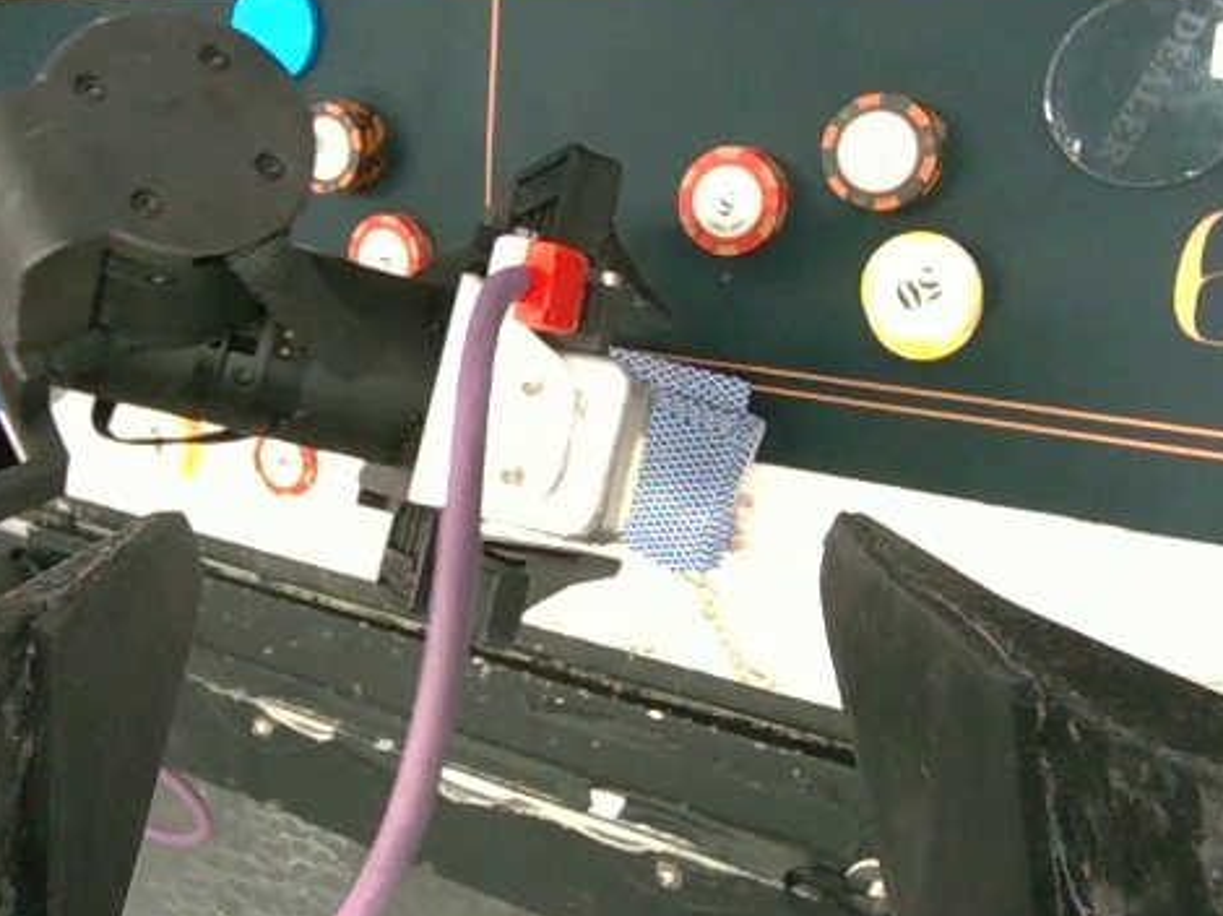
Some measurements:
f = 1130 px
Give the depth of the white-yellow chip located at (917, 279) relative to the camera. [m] About 0.395 m
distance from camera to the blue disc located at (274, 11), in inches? About 20.7 in
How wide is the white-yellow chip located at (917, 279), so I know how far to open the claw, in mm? About 40 mm
